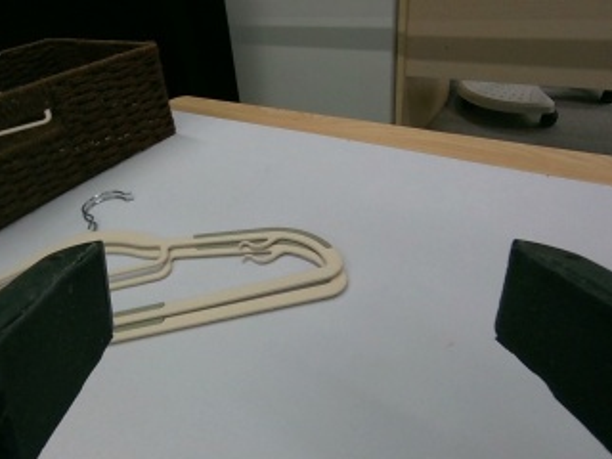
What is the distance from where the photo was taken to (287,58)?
160.0 cm

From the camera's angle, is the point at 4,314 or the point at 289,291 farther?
the point at 289,291

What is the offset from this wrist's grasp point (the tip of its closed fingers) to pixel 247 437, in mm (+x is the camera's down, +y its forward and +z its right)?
(102, 106, -29)

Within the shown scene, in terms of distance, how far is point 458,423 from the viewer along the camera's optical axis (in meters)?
0.22

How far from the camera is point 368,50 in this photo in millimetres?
1467

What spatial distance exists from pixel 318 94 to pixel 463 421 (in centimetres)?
155.0

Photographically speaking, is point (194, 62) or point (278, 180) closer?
point (278, 180)

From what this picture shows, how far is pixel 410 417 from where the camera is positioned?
0.22m

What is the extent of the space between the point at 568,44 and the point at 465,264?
119.5 cm

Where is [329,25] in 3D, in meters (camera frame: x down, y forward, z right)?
(-0.714, 1.466, 0.081)

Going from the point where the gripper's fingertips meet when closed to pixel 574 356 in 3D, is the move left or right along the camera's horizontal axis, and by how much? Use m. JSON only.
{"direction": "right", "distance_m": 0.051}

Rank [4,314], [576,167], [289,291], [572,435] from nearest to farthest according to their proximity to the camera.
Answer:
[4,314]
[572,435]
[289,291]
[576,167]

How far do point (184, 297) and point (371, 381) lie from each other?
0.488 ft

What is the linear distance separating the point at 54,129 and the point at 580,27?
1310 millimetres

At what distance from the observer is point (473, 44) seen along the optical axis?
1323mm

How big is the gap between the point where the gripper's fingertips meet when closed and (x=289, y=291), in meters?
0.20

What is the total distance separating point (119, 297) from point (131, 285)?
13mm

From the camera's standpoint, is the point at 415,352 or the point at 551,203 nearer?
the point at 415,352

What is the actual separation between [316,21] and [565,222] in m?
1.37

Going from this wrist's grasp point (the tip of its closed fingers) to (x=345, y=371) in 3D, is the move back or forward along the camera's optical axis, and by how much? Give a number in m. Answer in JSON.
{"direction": "forward", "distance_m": 0.134}

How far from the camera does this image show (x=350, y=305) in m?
0.29

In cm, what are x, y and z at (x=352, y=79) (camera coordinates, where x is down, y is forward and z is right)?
(-55.3, 155.0, 16.9)

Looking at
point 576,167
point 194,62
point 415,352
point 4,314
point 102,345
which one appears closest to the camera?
point 4,314

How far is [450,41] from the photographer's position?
4.435 ft

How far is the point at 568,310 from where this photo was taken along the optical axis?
0.08 metres

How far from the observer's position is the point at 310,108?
5.535ft

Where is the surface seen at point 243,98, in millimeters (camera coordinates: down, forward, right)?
(-572, 1792, -273)
